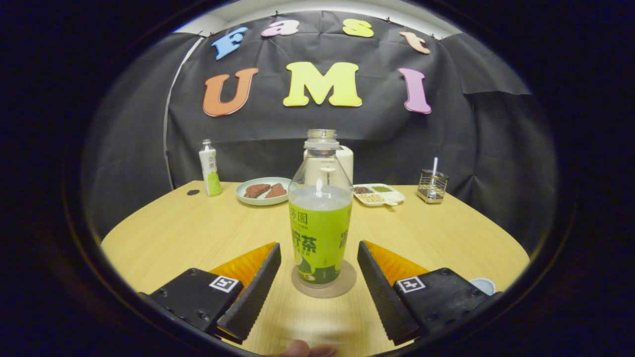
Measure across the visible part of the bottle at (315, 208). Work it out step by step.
Actual span ≈ 5.5 cm
Opposite edges: (289, 208), (351, 208)
Apparent span = 351 − 289 = 62 px
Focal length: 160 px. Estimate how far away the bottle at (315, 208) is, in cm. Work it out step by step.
Depth = focal length × actual span / apparent span = 160 × 5.5 / 62 = 14.2 cm
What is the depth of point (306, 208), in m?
0.130
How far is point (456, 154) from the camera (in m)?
0.642
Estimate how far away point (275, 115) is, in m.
0.603
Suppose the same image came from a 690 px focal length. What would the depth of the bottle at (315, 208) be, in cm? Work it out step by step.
Depth = focal length × actual span / apparent span = 690 × 5.5 / 62 = 61.2 cm
